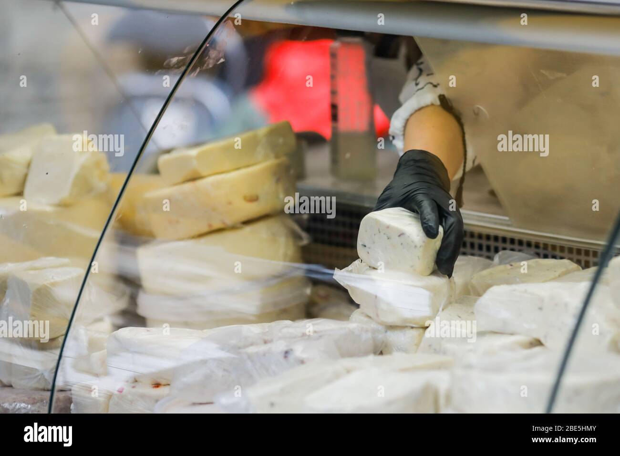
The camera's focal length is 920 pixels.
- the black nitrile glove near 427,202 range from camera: 1.18 m
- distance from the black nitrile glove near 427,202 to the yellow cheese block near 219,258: 0.32 m
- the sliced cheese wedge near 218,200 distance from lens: 1.40 m
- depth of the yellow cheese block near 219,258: 1.32 m
